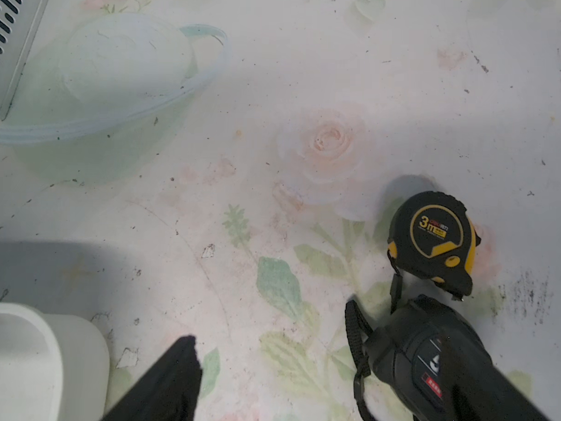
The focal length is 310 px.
**The tape measure is on the left or the right of the end effector?**
Right

**How far forward is the tape measure, measured from the fingertips along where the gripper points, in centimeters?**
12.5 cm

